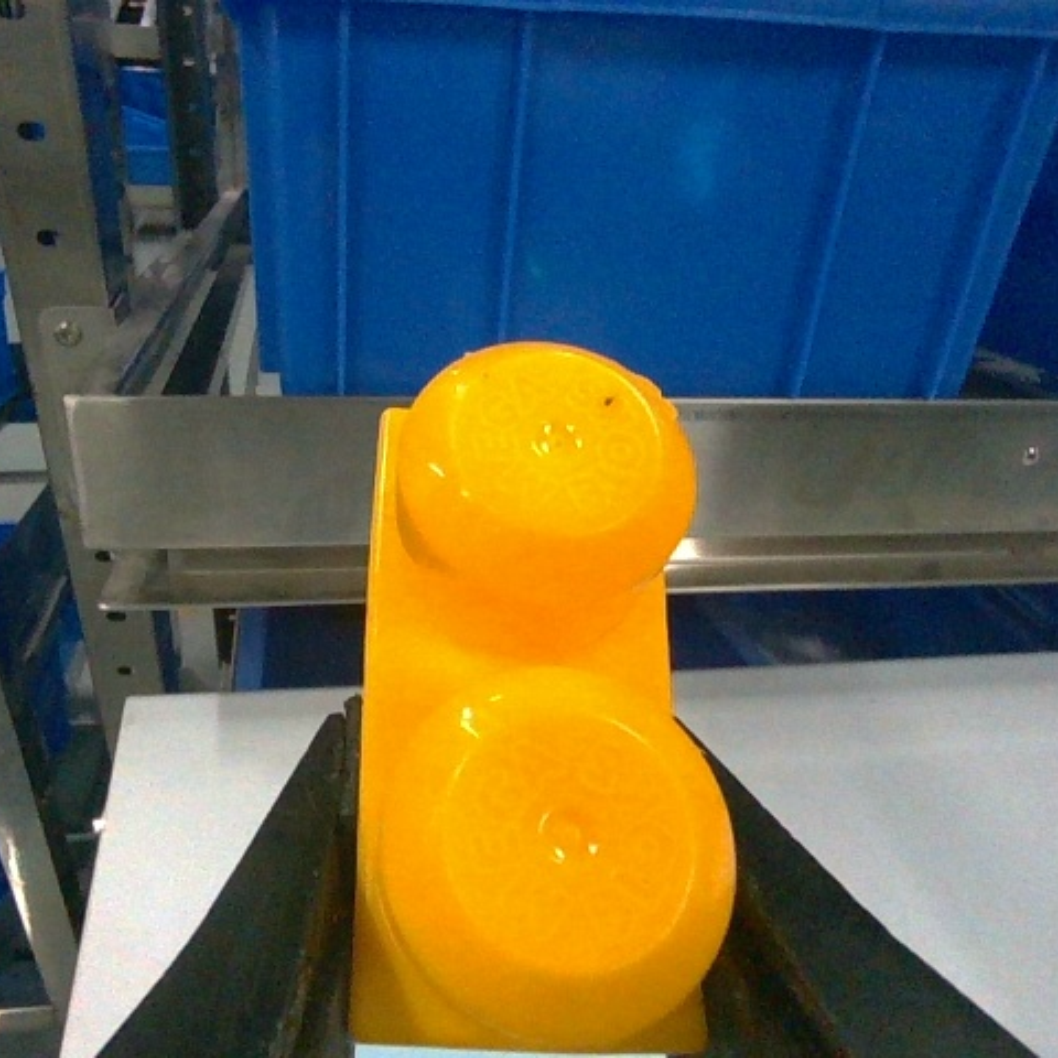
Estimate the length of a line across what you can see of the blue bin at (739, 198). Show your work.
True size ≈ 31.7 cm
Edge pixels: (252, 198), (1026, 198)
Size in the image = 1026 - 252 = 774 px
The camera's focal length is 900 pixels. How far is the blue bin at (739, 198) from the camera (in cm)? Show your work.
Distance = focal length * true size / size in the image = 900 * 31.7 / 774 = 36.9 cm
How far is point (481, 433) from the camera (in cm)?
7.2
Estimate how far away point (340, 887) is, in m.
0.077
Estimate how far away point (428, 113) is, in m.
0.322
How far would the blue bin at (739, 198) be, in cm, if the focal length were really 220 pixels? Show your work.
Distance = focal length * true size / size in the image = 220 * 31.7 / 774 = 9.0 cm
